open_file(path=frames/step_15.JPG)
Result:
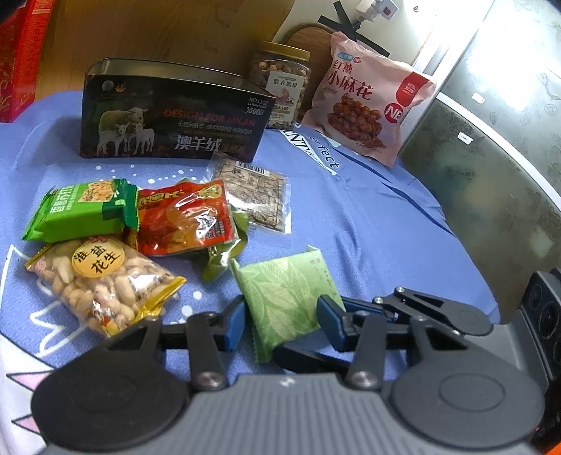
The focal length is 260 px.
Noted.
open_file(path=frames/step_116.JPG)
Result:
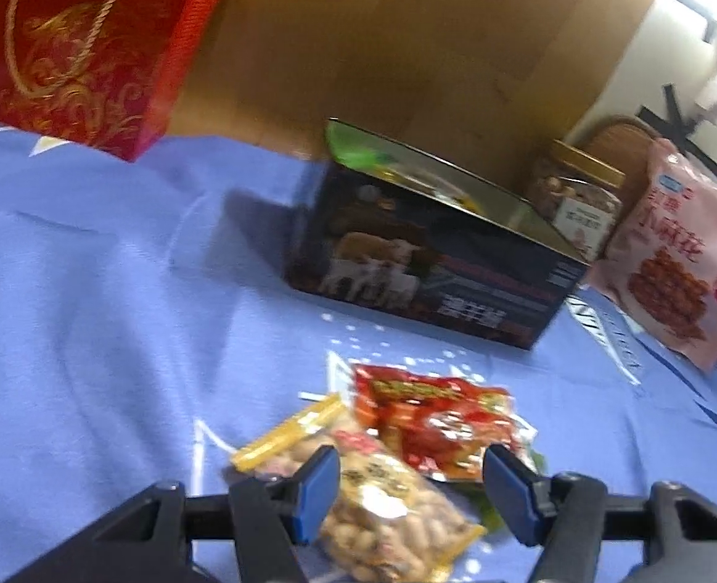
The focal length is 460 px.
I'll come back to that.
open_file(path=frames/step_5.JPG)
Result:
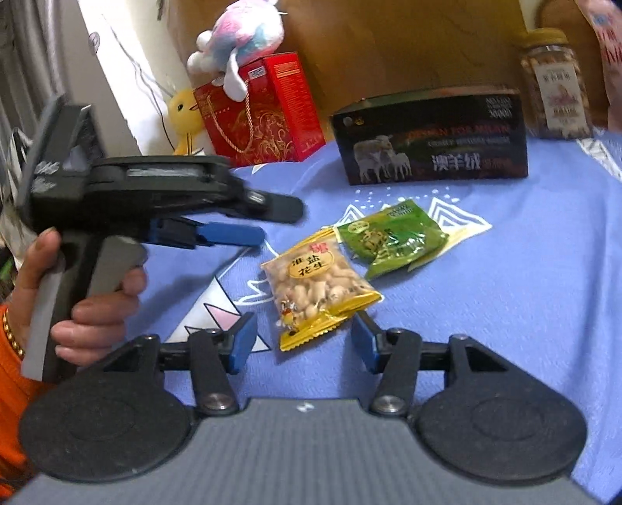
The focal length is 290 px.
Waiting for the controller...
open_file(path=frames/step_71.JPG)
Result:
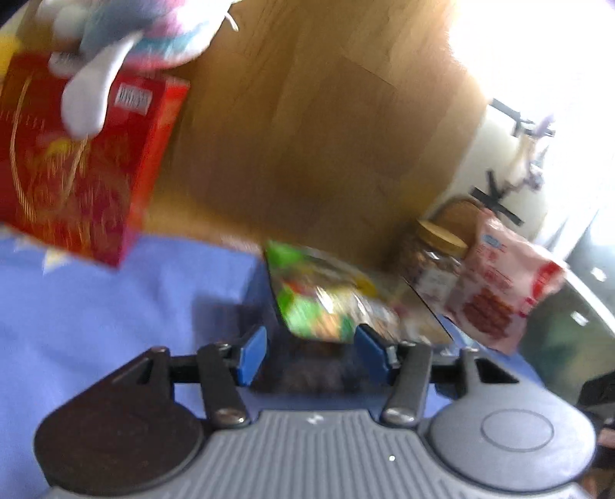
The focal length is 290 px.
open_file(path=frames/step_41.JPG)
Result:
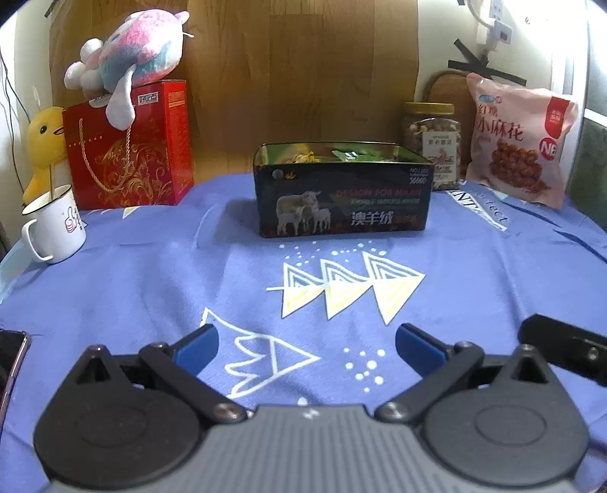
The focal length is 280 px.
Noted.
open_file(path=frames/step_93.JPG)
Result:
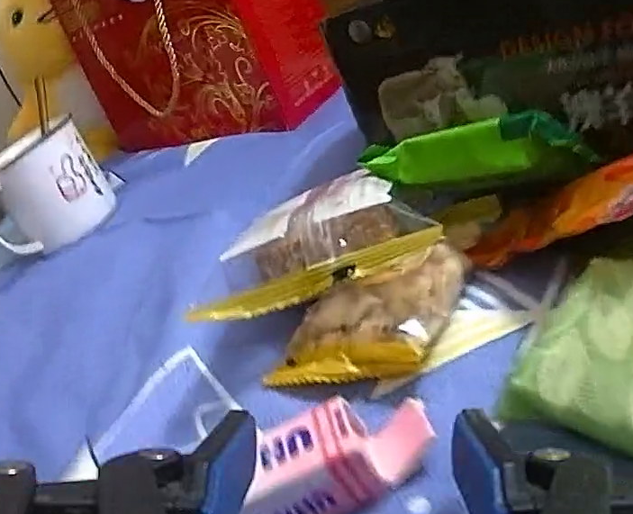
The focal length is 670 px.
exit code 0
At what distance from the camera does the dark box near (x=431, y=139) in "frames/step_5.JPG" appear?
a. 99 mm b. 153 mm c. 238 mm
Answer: c
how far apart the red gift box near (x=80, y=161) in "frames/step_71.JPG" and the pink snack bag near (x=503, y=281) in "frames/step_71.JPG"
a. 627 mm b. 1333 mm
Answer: a
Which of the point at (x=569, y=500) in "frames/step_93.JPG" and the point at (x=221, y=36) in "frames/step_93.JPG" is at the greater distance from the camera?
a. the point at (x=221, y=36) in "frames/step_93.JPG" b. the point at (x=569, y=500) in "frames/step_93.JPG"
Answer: a
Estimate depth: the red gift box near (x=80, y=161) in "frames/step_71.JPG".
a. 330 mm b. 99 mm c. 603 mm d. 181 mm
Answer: d
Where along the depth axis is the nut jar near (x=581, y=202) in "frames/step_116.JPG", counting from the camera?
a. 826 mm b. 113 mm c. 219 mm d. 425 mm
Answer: d
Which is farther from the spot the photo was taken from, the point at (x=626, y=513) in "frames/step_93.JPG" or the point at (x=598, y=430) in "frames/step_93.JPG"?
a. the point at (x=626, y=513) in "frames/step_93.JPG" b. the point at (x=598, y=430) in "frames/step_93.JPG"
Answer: b
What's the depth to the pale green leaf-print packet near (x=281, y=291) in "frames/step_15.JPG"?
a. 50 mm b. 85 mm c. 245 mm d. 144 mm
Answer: d
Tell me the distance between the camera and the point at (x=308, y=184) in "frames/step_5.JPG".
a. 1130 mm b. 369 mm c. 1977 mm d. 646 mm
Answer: b
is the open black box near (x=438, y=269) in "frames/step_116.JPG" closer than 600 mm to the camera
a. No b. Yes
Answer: b
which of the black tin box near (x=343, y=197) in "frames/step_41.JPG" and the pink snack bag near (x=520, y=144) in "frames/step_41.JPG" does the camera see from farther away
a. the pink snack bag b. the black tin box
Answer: a
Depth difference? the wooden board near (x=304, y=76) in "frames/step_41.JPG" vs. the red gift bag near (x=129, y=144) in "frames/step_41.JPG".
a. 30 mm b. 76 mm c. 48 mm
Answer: b
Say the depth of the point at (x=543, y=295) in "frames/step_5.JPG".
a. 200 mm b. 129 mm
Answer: b
